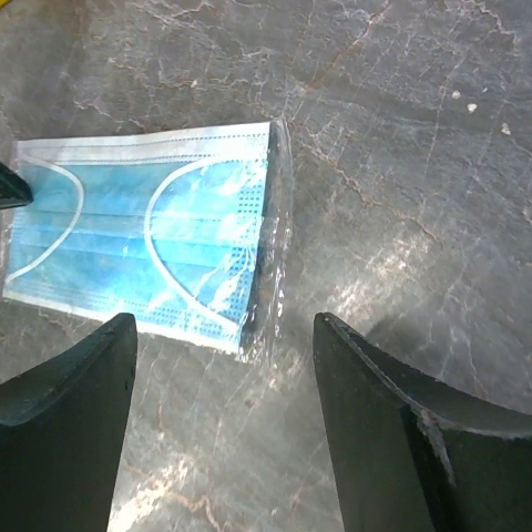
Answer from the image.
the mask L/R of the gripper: left
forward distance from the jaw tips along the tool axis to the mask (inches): 3
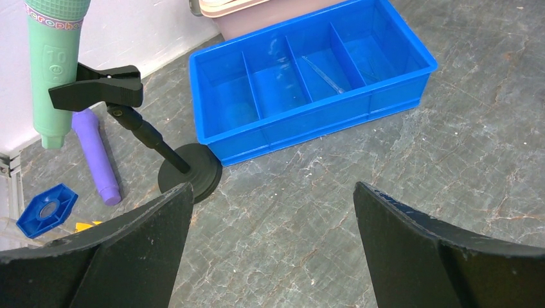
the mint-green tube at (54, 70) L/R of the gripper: left
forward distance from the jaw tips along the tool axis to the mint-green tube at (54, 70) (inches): 5
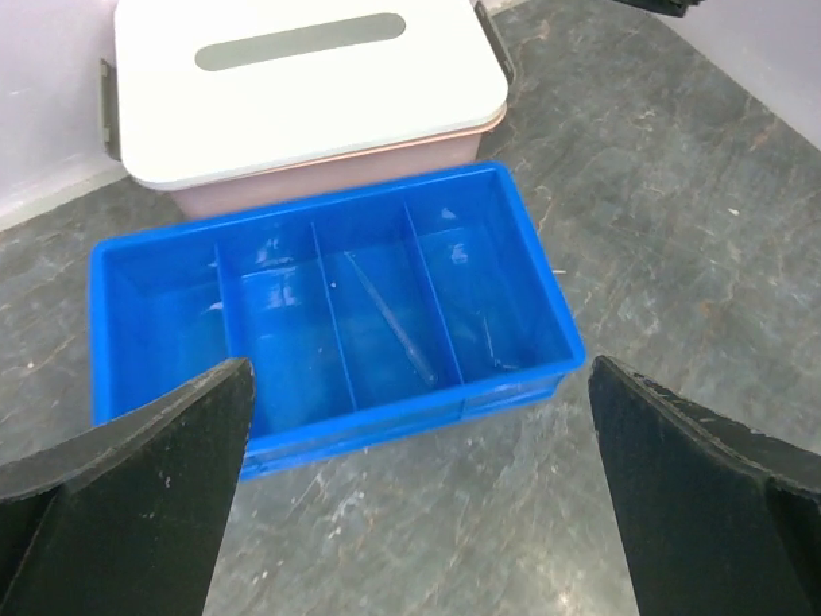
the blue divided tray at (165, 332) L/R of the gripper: left
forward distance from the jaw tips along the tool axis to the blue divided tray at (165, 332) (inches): 9
